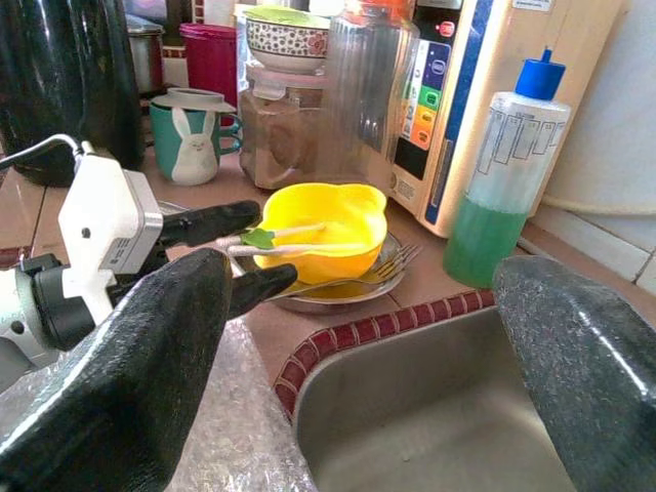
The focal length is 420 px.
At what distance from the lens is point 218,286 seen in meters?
0.093

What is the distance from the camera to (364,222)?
1.302ft

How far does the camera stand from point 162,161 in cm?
50.3

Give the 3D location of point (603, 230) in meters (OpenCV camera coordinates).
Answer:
(0.310, -0.010, 0.459)

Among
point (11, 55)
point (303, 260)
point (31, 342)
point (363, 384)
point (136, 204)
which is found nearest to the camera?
point (136, 204)

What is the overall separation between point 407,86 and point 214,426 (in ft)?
1.220

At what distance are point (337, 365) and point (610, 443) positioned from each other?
0.273 metres

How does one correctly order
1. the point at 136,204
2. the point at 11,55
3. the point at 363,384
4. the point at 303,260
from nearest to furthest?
the point at 136,204 → the point at 303,260 → the point at 363,384 → the point at 11,55

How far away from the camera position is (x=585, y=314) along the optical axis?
0.224 ft

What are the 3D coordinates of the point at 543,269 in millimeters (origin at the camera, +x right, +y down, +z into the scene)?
(45, 6, 84)

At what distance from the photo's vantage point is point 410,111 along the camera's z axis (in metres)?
0.444

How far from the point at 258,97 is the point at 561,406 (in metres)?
0.456

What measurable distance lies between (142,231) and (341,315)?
194 mm

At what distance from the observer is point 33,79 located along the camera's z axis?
41.4cm

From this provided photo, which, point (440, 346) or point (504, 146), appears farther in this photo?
point (440, 346)

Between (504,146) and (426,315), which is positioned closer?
(504,146)

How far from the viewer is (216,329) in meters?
0.090

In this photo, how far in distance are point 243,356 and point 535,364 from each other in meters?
0.217

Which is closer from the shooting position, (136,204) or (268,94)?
(136,204)

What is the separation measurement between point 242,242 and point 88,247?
116mm

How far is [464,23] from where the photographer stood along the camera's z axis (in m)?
0.358

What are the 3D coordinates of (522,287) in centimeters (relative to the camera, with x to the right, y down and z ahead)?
(4.1, 1.0, 8.7)

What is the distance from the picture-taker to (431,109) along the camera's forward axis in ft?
1.355
